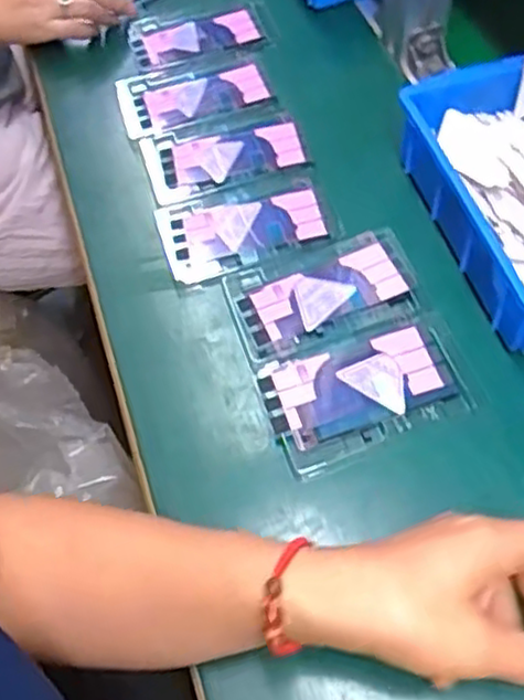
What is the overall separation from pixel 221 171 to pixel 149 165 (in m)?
0.058

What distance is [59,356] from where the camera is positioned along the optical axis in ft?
3.418

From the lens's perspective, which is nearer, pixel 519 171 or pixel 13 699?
pixel 13 699

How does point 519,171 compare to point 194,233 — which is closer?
point 519,171

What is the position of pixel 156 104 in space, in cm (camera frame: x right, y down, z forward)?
(-9.0, -20.8, 60.1)

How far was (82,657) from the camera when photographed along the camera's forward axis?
15.77 inches

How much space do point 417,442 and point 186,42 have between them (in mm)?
408

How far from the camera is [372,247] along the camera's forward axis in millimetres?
515

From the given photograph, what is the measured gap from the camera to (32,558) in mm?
389

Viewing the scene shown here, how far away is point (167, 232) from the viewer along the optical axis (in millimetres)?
539

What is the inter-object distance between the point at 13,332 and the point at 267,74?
48.9 centimetres

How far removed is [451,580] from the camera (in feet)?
1.111

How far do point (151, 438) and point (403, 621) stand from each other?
20.0 centimetres

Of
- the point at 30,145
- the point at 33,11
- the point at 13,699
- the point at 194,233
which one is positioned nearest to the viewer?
the point at 13,699

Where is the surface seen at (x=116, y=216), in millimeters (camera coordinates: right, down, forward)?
(-111, -103, 549)

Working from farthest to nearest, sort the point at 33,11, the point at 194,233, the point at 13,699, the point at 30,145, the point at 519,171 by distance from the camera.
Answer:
the point at 30,145 > the point at 33,11 > the point at 194,233 > the point at 519,171 > the point at 13,699

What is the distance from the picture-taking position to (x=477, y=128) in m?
0.507

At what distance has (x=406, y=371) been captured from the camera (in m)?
0.476

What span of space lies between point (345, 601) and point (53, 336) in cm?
77.8

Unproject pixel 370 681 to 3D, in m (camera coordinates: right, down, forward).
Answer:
(0.054, 0.167, 0.402)

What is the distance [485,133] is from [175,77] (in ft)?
0.890

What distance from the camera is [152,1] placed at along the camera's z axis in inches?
26.57

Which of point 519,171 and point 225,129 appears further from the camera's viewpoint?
point 225,129
